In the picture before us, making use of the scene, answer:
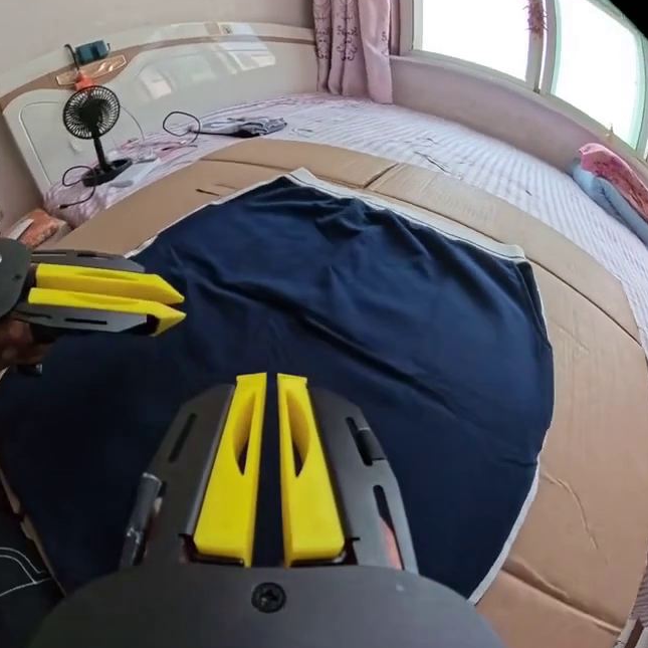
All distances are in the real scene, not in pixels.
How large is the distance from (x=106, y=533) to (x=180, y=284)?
1.280ft

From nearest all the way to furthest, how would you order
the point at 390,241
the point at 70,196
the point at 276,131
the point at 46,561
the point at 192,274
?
the point at 46,561 → the point at 192,274 → the point at 390,241 → the point at 70,196 → the point at 276,131

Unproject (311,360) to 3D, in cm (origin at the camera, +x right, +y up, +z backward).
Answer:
(-1.5, -4.6, -35.8)

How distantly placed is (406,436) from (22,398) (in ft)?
1.950

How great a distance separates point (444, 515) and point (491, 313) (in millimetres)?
337

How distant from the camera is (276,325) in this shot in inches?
15.41

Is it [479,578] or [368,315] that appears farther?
[368,315]

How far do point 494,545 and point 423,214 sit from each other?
649 millimetres

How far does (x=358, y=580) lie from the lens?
4.0 centimetres

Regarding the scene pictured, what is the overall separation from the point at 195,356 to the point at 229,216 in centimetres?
38.3

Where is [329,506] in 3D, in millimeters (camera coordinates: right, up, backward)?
(3, -45, -61)

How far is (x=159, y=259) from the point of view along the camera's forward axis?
49.3 cm

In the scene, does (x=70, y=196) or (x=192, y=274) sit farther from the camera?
(x=70, y=196)

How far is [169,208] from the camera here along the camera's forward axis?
67.1cm

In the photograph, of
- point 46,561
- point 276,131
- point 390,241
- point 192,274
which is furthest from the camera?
point 276,131

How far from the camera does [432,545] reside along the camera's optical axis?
0.225 meters

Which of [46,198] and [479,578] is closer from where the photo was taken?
[479,578]

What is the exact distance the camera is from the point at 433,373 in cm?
36.3

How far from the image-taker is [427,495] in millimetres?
260

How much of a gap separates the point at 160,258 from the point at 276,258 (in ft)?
0.776

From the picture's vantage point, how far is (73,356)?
1.107 ft

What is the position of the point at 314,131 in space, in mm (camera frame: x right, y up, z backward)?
(-4, 1037, -1362)

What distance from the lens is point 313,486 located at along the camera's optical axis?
67 millimetres
